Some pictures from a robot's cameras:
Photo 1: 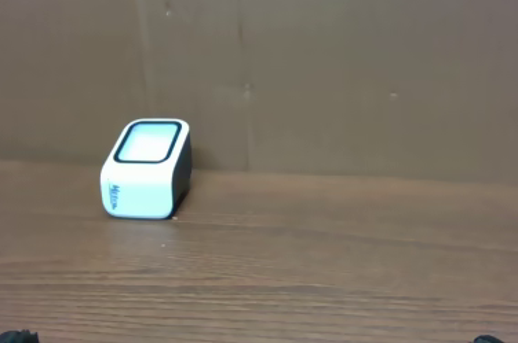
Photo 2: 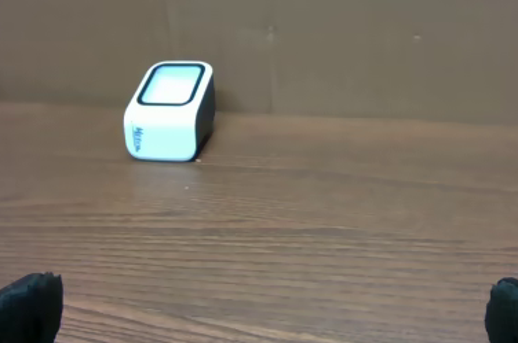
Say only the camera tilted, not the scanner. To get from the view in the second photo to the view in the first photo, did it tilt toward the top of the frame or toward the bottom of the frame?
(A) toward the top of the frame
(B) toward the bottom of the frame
(A)
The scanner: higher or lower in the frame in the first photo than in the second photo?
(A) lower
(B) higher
(A)
